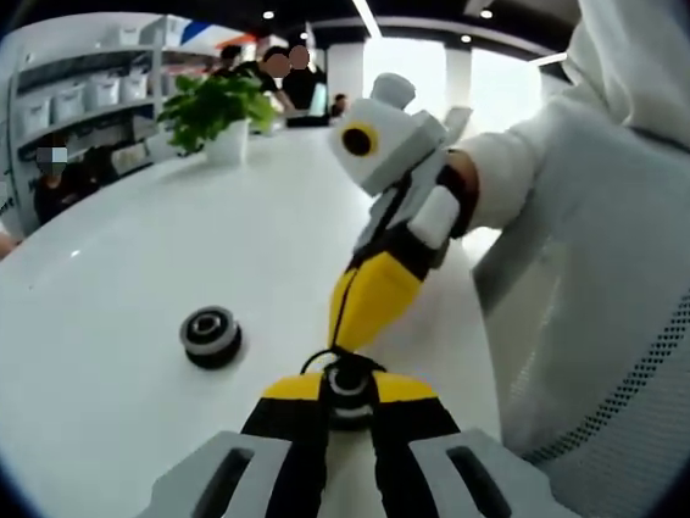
So is the potted plant at [217, 112] further from the camera than 50 in, would you say?
no
Is the camera more than 20 in away from the spot at pixel [232, 283]?
no
Does the camera see the spot at pixel [194, 66] at a greater distance than the wheel at [349, 385]?
yes
Is it the spot at pixel [263, 380] or the spot at pixel [148, 287] that's farther from the camera? Tell me briefly.
I'd go with the spot at pixel [148, 287].
How far back from the lens is the spot at pixel [433, 223]? Roughly is fine. Tell me briefly.
Looks like 5 in.
Estimate the camera's range to the spot at pixel [254, 84]. Roughly is fine. Tell me briefly.
The camera is 24 in from the spot at pixel [254, 84].
distance from camera to the spot at pixel [260, 360]? Roughly is fine. Tell me briefly.
6 in, roughly.
